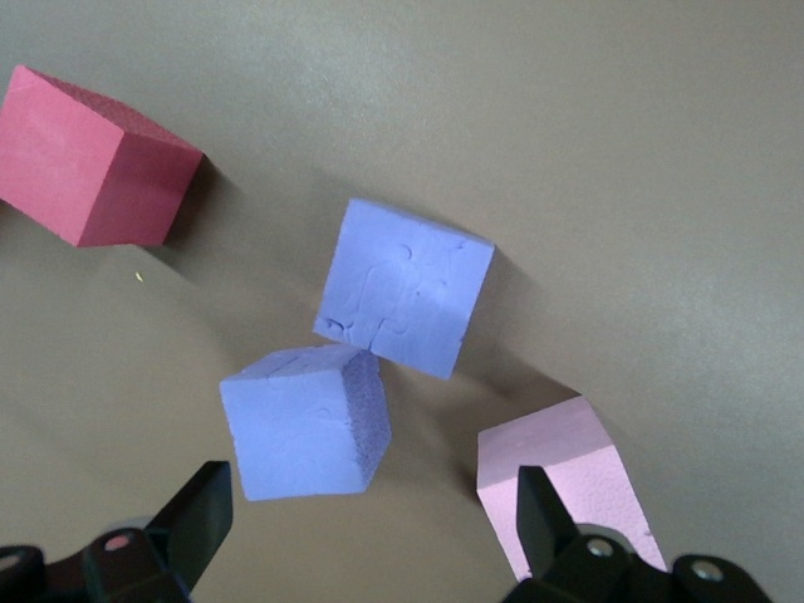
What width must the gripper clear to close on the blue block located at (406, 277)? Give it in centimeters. 6.1 cm or so.
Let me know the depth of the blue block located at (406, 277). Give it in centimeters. Its depth is about 19.9 cm.
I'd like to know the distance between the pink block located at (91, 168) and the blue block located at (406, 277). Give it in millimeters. They're about 150 mm apart.
